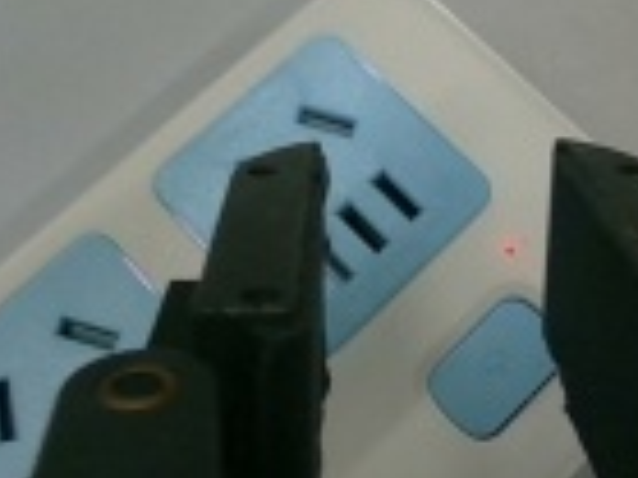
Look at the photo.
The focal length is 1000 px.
As far as I can tell, the spot at (245, 324) is 2.9 inches from the camera.
Relative to the camera, the spot at (259, 89) sits at a depth of 5.5 inches.
The spot at (419, 112) is at a depth of 5.5 inches.
The spot at (511, 448) appears at a camera distance of 5.0 inches.
The vector from the spot at (309, 218) to the spot at (259, 89) has a length of 2.2 inches.
Looking at the spot at (309, 218) and the spot at (199, 227), what sits nearer the lens is the spot at (309, 218).
The distance between the lens and the spot at (286, 85) is 5.5 inches.
